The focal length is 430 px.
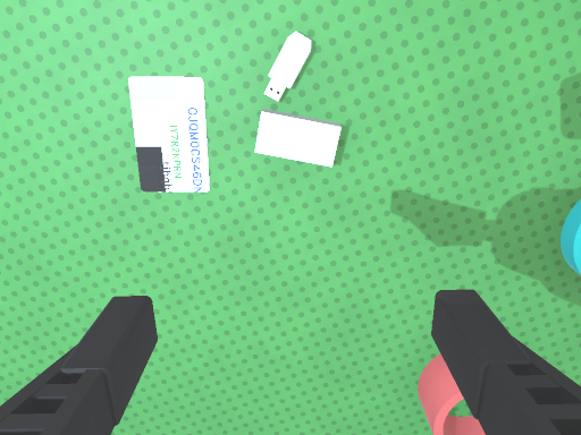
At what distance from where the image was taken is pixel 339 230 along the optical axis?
34.9 cm

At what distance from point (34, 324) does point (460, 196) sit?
14.89 inches

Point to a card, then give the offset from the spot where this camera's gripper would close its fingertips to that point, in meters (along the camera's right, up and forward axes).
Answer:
(170, 133), offset (-0.090, 0.087, 0.216)

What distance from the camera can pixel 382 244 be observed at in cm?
35.3

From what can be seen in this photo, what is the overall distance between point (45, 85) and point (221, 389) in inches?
11.62

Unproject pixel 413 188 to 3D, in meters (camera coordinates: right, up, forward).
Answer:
(0.096, 0.023, 0.337)

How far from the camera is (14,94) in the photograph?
0.314 metres

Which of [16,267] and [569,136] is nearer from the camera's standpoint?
[569,136]

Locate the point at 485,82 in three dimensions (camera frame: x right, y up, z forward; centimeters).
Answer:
(13.9, 9.7, 30.9)

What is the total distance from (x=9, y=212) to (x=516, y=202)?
0.403 metres

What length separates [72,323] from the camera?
1.248 ft

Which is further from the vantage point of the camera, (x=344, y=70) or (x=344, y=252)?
(x=344, y=252)

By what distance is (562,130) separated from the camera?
32.1cm

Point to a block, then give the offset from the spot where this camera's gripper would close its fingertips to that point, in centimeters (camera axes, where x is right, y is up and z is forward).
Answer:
[297, 137], offset (0.4, 8.1, 20.1)

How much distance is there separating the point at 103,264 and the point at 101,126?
115 millimetres

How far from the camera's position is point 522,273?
0.362 m

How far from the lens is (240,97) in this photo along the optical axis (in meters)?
0.314

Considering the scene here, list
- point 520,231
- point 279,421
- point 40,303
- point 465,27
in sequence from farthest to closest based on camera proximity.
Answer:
point 279,421
point 40,303
point 520,231
point 465,27

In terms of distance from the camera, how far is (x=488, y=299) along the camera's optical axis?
1.215ft

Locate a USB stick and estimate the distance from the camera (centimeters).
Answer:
[288,65], 29.7 centimeters
